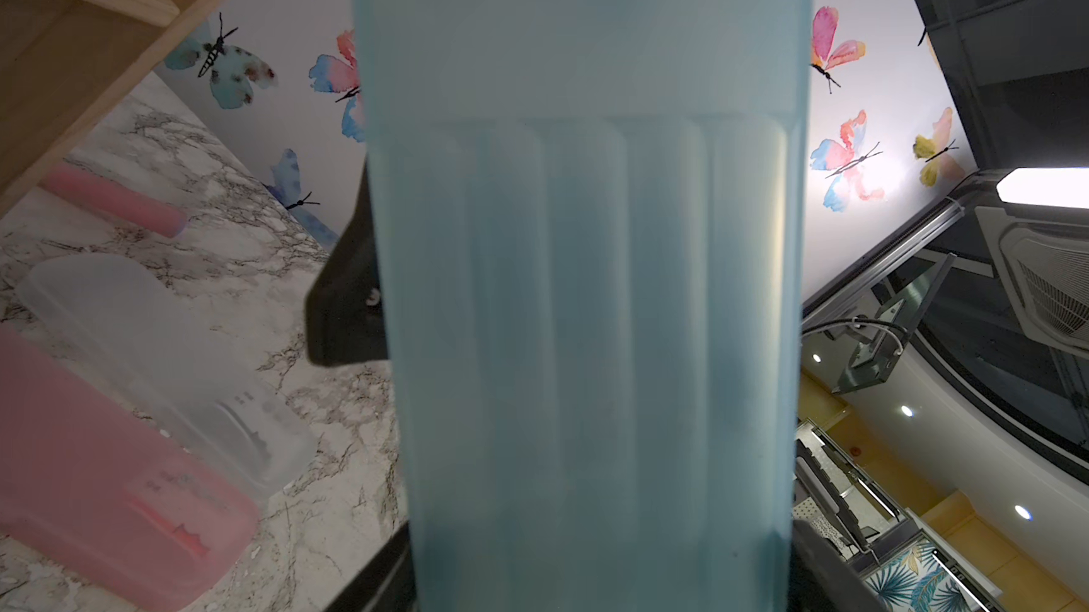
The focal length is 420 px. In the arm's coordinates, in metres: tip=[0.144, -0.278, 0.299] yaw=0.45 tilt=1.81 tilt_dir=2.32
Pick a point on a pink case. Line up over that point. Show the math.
Pink case: at (103, 495)
Where the gripper would land: below the picture
Gap right in the picture ~ -0.137 m
Gap up in the picture ~ 0.148 m
Picture right, in the arm's axes = (cos(yaw), sin(yaw)) = (cos(0.45), sin(0.45)) = (0.900, 0.435)
Picture up, in the arm's axes = (-sin(yaw), cos(yaw)) = (-0.435, 0.900)
Move = gap right * picture right + gap up * picture up = -0.137 * (0.900, 0.435) + 0.148 * (-0.435, 0.900) = (-0.188, 0.074) m
Goal = tip + move = (0.144, -0.278) + (-0.188, 0.074) = (-0.044, -0.204) m
Length of the move = sqrt((-0.188)**2 + 0.074**2) = 0.202 m
Lined up to begin with (within 0.02 m)? 0.202 >= 0.02, so no
